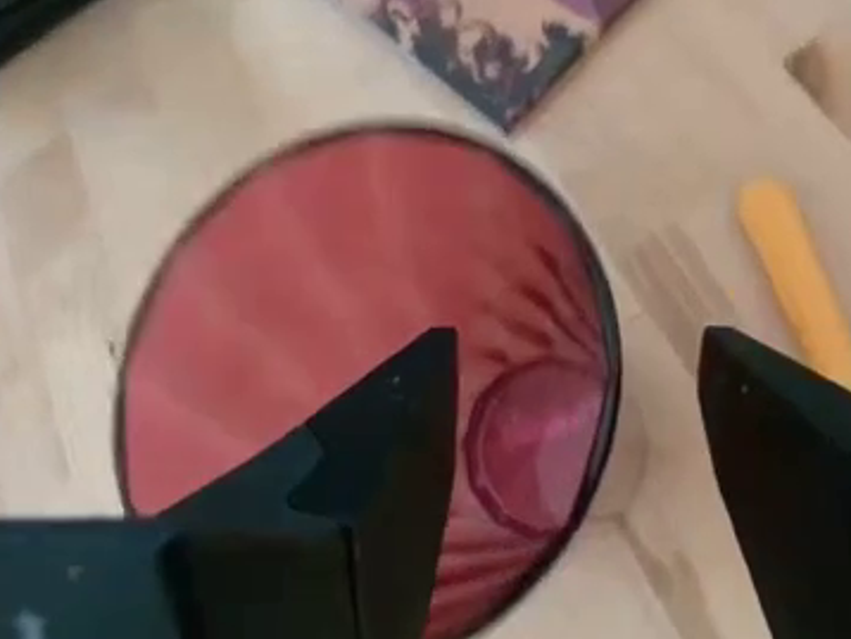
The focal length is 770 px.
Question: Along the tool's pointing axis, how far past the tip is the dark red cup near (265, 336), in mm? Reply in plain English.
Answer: Moving straight along its axis, the tool tip reaches the level of the dark red cup near (265, 336) after 35 mm.

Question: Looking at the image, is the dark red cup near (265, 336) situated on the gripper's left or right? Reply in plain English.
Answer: From the hand's current position, the dark red cup near (265, 336) is to the left.

